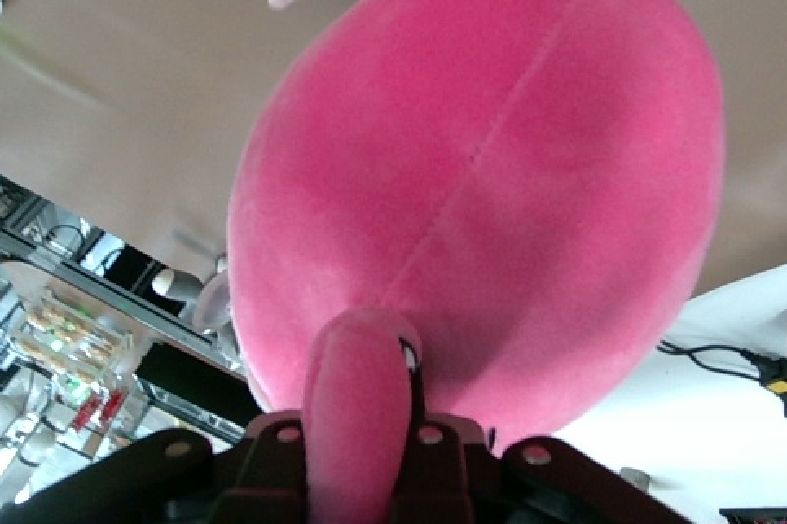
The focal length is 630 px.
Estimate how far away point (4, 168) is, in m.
1.257
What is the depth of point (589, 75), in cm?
16.6
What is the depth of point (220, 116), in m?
0.829
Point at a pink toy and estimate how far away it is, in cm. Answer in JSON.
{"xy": [478, 187], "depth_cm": 15.5}
